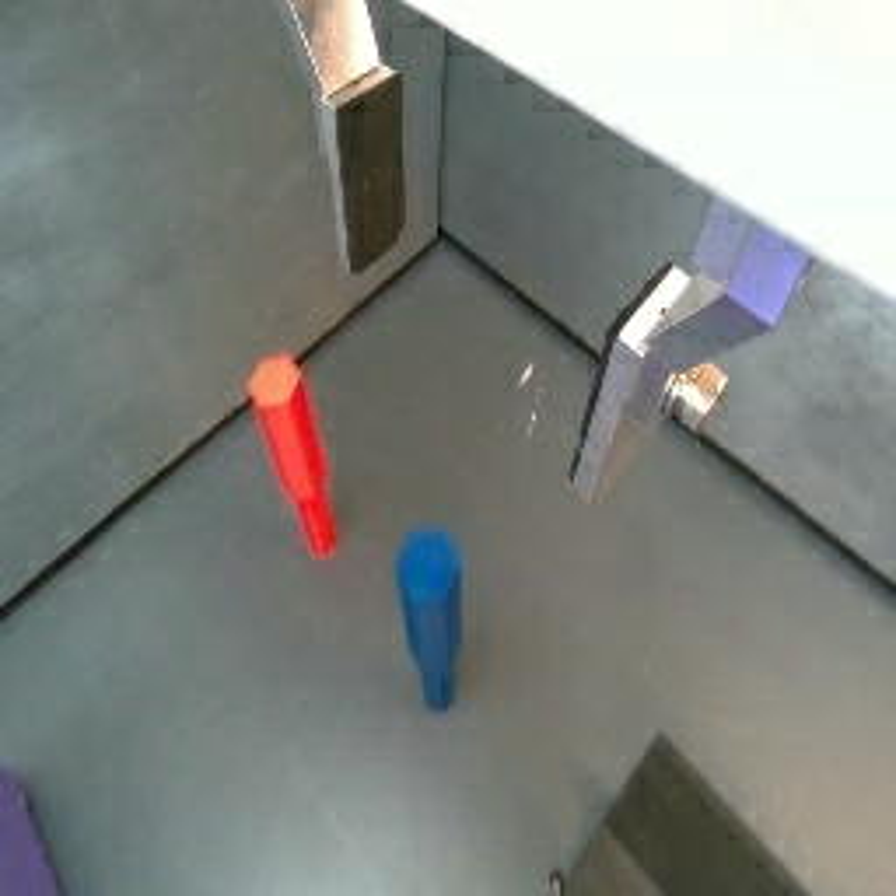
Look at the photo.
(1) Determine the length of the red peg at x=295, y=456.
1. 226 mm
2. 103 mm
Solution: 2
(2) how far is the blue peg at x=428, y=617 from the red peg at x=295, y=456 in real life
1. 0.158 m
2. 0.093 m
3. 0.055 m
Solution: 2
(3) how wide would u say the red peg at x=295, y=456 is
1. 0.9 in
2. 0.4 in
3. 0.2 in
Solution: 1
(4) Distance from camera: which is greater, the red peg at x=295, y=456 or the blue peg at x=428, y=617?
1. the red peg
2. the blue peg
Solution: 1
